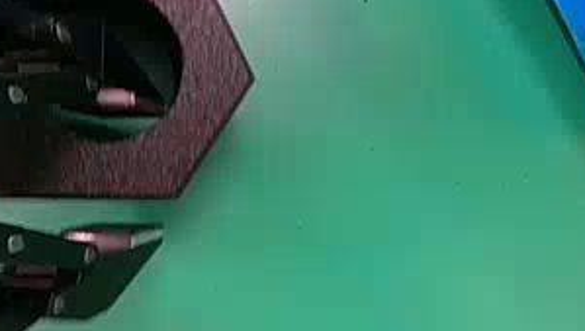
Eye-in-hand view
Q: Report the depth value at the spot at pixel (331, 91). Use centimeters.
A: 21.9 centimeters
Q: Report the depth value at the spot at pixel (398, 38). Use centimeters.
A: 22.8 centimeters
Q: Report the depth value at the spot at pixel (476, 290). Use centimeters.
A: 25.0 centimeters
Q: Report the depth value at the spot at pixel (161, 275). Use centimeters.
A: 20.1 centimeters
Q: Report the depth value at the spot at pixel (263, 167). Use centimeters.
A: 21.2 centimeters
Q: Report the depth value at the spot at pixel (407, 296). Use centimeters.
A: 23.7 centimeters
